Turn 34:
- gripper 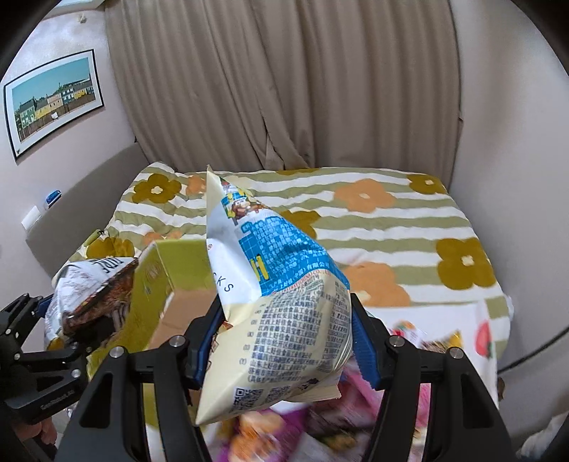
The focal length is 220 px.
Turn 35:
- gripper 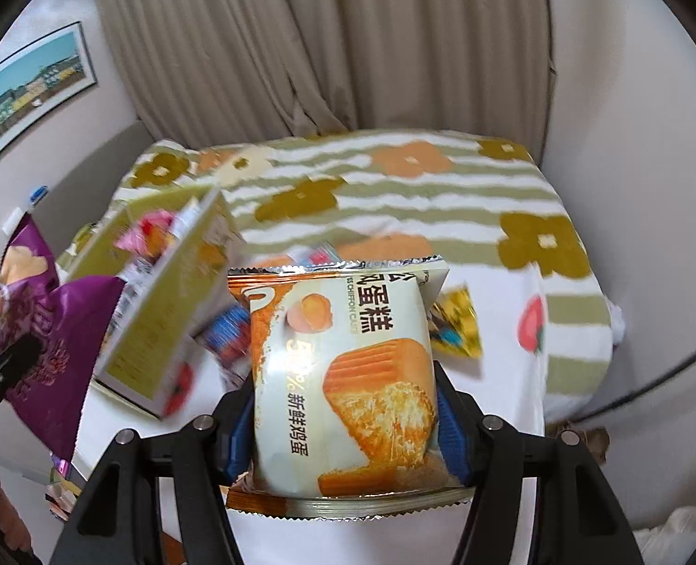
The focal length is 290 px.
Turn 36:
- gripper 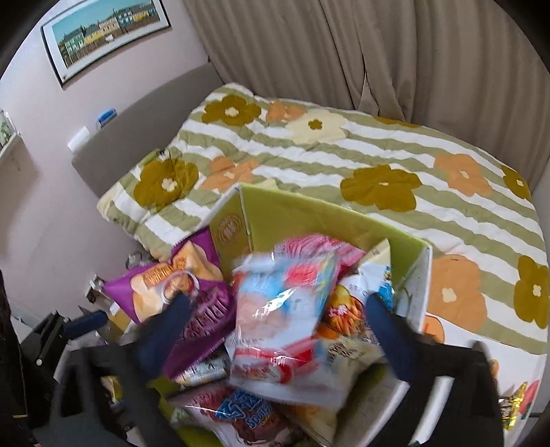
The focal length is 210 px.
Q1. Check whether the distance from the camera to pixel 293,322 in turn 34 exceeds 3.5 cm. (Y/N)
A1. Y.

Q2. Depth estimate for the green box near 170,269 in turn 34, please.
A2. 41.1 cm.

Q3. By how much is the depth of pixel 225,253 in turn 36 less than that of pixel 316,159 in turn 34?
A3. 98.6 cm.

